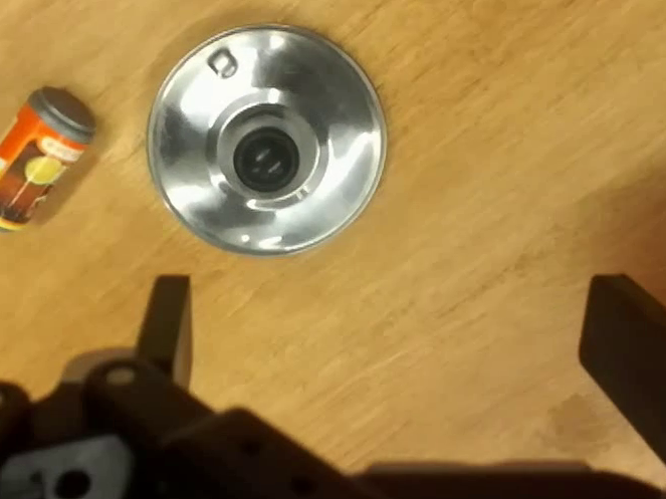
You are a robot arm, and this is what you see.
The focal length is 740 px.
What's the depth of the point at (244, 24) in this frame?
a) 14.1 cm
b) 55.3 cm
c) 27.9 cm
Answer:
c
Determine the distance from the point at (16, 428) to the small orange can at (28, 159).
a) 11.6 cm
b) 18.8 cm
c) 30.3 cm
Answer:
b
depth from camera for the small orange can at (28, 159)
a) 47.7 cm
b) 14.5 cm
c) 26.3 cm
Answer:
c
